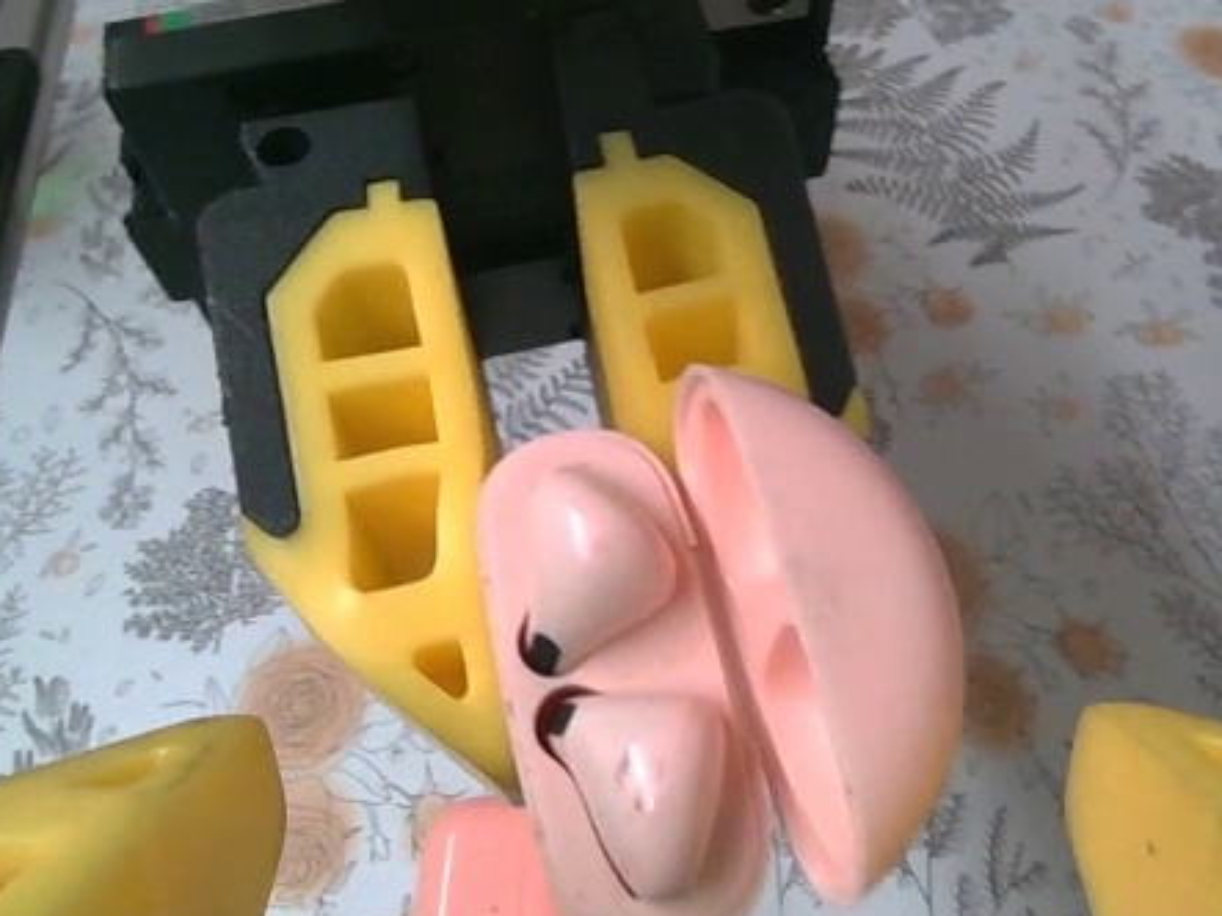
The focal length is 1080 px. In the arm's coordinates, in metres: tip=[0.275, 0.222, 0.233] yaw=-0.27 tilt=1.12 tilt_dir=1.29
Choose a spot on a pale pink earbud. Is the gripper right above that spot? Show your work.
Pale pink earbud: pixel (644, 760)
Going straight down, the gripper lands at: (675, 762)
Offset right in the image: about -0.003 m
Offset up in the image: about -0.002 m
Image right, in the arm's axes = (cos(yaw), sin(yaw)) = (cos(-0.27), sin(-0.27)) = (0.964, -0.267)
Image up, in the arm's axes = (-sin(yaw), cos(yaw)) = (0.267, 0.964)
Move = offset right * image right + offset up * image up = -0.003 * (0.964, -0.267) + (-0.002) * (0.267, 0.964) = (-0.003, -0.001) m
Goal = tip + move = (0.275, 0.222) + (-0.003, -0.001) = (0.272, 0.221) m
Length of the move = sqrt((-0.003)^2 + (-0.001)^2) = 0.003 m
Lined up (within 0.02 m)? 0.003 < 0.02, so yes
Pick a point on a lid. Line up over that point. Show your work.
Lid: pixel (828, 558)
Going straight down, the gripper lands at: (675, 762)
Offset right in the image: about 0.012 m
Offset up in the image: about 0.010 m
Image right, in the arm's axes = (cos(yaw), sin(yaw)) = (cos(-0.27), sin(-0.27)) = (0.964, -0.267)
Image up, in the arm's axes = (-sin(yaw), cos(yaw)) = (0.267, 0.964)
Move = offset right * image right + offset up * image up = 0.012 * (0.964, -0.267) + 0.010 * (0.267, 0.964) = (0.014, 0.006) m
Goal = tip + move = (0.275, 0.222) + (0.014, 0.006) = (0.289, 0.228) m
Length of the move = sqrt(0.014^2 + 0.006^2) = 0.015 m
Lined up before the move (within 0.02 m)? 0.015 < 0.02, so yes
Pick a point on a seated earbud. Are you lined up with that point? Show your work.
Seated earbud: pixel (608, 566)
Going straight down, the gripper lands at: (675, 762)
Offset right in the image: about -0.006 m
Offset up in the image: about 0.013 m
Image right, in the arm's axes = (cos(yaw), sin(yaw)) = (cos(-0.27), sin(-0.27)) = (0.964, -0.267)
Image up, in the arm's axes = (-sin(yaw), cos(yaw)) = (0.267, 0.964)
Move = offset right * image right + offset up * image up = -0.006 * (0.964, -0.267) + 0.013 * (0.267, 0.964) = (-0.002, 0.014) m
Goal = tip + move = (0.275, 0.222) + (-0.002, 0.014) = (0.273, 0.236) m
Length of the move = sqrt((-0.002)^2 + 0.014^2) = 0.014 m
Lined up (within 0.02 m)? 0.014 < 0.02, so yes
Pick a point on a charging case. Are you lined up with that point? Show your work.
Charging case: pixel (809, 622)
Going straight down, the gripper lands at: (675, 762)
Offset right in the image: about 0.010 m
Offset up in the image: about 0.005 m
Image right, in the arm's axes = (cos(yaw), sin(yaw)) = (cos(-0.27), sin(-0.27)) = (0.964, -0.267)
Image up, in the arm's axes = (-sin(yaw), cos(yaw)) = (0.267, 0.964)
Move = offset right * image right + offset up * image up = 0.010 * (0.964, -0.267) + 0.005 * (0.267, 0.964) = (0.011, 0.002) m
Goal = tip + move = (0.275, 0.222) + (0.011, 0.002) = (0.286, 0.224) m
Length of the move = sqrt(0.011^2 + 0.002^2) = 0.011 m
Lined up (within 0.02 m)? 0.011 < 0.02, so yes
